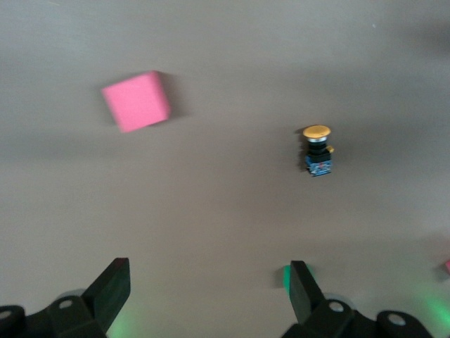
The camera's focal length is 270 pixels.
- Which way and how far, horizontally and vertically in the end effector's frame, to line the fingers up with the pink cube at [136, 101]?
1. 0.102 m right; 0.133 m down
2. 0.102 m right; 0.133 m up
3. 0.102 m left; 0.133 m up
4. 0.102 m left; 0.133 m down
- 3.
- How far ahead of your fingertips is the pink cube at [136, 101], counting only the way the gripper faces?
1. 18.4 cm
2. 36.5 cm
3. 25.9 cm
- 1.
